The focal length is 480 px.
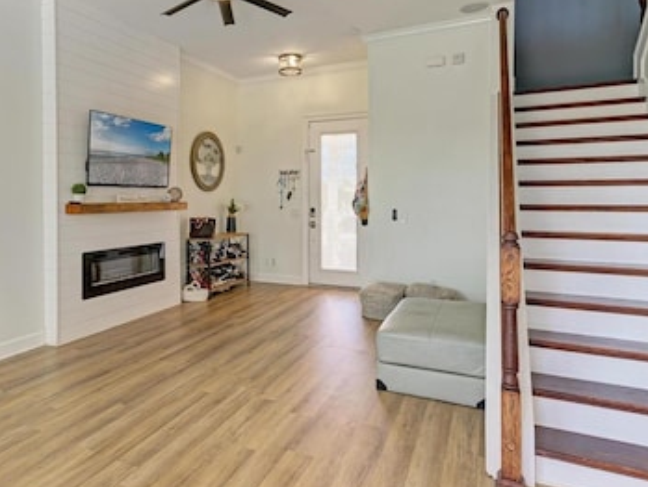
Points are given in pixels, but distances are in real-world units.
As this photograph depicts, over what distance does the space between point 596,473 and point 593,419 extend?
28 centimetres

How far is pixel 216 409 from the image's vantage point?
9.65 feet

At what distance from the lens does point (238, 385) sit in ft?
10.9

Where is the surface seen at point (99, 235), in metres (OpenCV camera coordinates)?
(-2.16, -0.08, 4.36)

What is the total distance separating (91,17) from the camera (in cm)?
406

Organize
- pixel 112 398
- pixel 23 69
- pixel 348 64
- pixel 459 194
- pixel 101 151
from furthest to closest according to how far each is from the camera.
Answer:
pixel 348 64, pixel 459 194, pixel 101 151, pixel 23 69, pixel 112 398

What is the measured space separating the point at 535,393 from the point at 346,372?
1.35 metres

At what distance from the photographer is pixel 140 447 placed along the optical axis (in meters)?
2.48

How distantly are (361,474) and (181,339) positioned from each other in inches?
92.6

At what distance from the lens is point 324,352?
4.08m

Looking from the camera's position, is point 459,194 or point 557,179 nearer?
point 557,179

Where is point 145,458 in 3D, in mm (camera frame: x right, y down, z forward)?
(-890, 1040, 2388)

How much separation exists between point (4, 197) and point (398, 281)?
3.92m

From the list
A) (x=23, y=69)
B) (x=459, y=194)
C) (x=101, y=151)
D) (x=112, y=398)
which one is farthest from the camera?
(x=459, y=194)

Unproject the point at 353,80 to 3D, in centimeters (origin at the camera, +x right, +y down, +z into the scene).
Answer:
(36, -220, 644)

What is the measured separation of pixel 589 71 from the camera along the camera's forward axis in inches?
233

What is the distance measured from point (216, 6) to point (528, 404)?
3.83m

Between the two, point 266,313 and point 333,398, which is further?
point 266,313

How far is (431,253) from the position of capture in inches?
212

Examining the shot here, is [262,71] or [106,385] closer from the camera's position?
[106,385]

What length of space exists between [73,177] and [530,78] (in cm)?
528

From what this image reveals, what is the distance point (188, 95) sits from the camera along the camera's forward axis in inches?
231

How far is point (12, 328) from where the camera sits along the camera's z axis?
3.62 meters
